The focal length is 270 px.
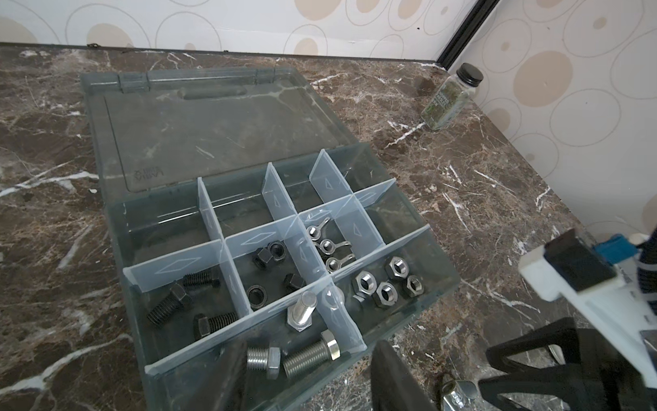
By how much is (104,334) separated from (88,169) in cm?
16.1

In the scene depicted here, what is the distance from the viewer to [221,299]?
0.249 m

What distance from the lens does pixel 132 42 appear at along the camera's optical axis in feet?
1.295

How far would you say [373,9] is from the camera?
0.558 m

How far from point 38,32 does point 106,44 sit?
0.074 metres

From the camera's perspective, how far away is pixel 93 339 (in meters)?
0.202

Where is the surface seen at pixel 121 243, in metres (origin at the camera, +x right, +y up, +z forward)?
(-0.171, -0.029, 0.212)

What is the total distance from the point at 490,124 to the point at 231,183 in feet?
1.987

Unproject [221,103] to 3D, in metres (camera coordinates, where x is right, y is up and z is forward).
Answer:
(-0.154, 0.137, 0.378)

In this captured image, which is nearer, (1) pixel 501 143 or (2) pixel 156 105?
(2) pixel 156 105

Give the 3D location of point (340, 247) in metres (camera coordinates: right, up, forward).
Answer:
(0.013, -0.047, 0.324)

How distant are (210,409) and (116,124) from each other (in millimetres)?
353

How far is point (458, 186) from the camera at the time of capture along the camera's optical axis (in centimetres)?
47.7

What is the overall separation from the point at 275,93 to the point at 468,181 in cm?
35.8

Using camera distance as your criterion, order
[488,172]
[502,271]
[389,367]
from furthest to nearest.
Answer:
[488,172]
[502,271]
[389,367]

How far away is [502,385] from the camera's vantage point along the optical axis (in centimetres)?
23.9

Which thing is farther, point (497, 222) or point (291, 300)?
point (497, 222)

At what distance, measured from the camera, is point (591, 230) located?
60.6cm

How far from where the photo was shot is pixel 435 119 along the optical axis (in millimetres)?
526

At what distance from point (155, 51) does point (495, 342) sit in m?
0.594

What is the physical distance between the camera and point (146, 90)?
0.341m

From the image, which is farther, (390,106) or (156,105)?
(390,106)

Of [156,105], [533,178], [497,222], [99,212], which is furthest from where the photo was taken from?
[533,178]
